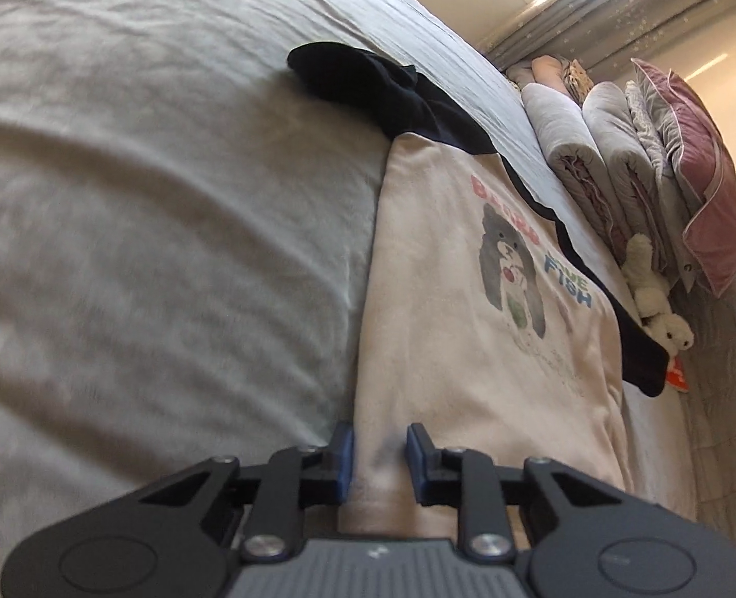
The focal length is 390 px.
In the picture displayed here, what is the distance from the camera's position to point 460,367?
0.20 metres

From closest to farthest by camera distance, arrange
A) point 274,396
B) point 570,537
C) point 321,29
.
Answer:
1. point 570,537
2. point 274,396
3. point 321,29

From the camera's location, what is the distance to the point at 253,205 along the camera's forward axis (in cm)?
17.4

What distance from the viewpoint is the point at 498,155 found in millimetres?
415

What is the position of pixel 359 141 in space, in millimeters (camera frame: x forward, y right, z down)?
(271, -7, -118)

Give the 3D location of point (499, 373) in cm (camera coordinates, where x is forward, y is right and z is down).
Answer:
(22.8, 8.2, 4.5)

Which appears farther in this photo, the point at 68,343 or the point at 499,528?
the point at 68,343

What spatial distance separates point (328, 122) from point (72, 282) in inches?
8.15

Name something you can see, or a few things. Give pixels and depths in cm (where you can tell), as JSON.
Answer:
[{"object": "cream sweatshirt", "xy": [459, 313], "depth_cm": 23.2}, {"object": "pink pillow", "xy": [702, 184]}, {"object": "grey bed", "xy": [150, 236], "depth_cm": 13.2}]

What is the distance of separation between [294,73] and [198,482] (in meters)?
0.29

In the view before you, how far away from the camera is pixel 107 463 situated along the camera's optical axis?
0.09 metres

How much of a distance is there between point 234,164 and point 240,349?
98 millimetres

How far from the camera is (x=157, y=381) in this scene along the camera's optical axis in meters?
0.11

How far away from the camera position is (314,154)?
0.746 ft

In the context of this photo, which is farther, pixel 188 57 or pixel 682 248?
pixel 682 248

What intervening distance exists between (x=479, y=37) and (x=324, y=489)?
264.0 centimetres

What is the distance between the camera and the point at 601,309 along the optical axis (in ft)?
1.26

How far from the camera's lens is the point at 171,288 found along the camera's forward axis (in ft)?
0.42
